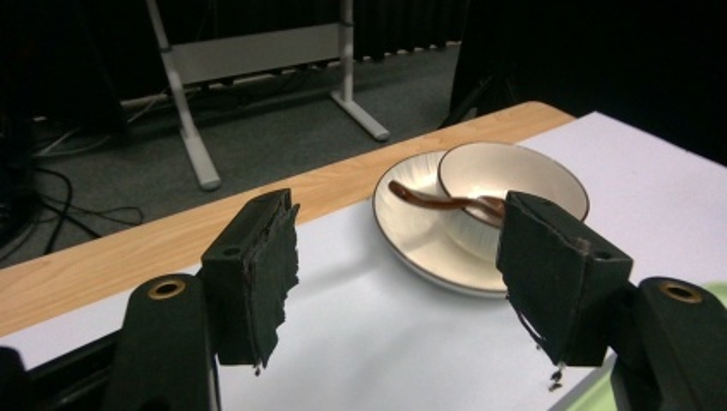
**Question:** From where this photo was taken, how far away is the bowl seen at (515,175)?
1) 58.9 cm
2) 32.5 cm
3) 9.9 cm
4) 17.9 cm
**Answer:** 2

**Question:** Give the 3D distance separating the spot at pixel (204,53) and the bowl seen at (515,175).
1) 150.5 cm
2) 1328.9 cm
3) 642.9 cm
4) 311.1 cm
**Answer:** 1

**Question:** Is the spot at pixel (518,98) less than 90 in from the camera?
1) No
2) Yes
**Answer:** 2

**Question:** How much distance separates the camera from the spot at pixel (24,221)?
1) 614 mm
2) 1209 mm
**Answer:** 2

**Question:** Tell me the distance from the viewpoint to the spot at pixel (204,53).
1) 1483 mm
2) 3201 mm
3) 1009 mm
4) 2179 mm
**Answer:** 1

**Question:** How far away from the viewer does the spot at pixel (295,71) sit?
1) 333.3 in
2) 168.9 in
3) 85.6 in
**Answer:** 3

